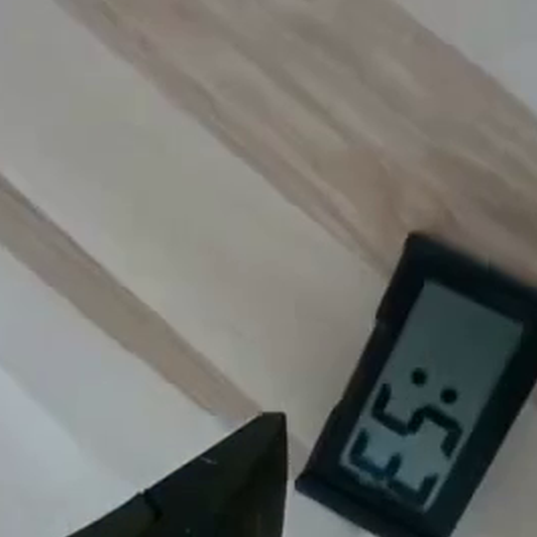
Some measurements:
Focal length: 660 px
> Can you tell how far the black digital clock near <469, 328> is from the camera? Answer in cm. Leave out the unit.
12.9
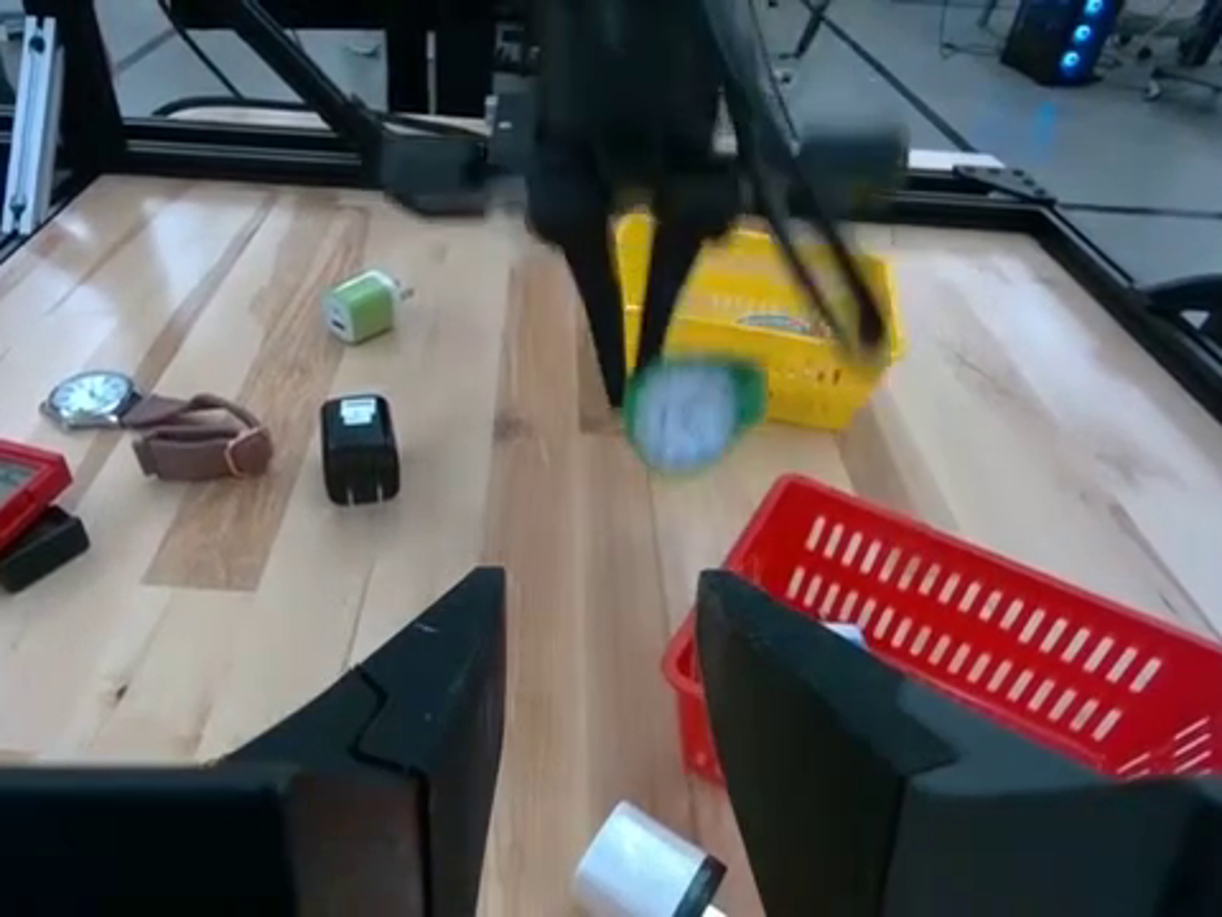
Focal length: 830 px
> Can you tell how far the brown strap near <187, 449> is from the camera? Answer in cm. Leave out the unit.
36.2
